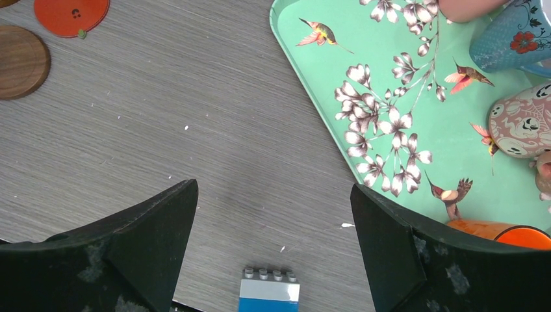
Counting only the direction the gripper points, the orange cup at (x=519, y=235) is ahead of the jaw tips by 3.3 centimeters.
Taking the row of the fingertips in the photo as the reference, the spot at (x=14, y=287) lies below it.
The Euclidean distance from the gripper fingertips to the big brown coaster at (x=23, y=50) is 37.1 centimeters.
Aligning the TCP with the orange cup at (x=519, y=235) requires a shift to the right.
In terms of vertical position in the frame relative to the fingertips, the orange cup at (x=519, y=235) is further down.
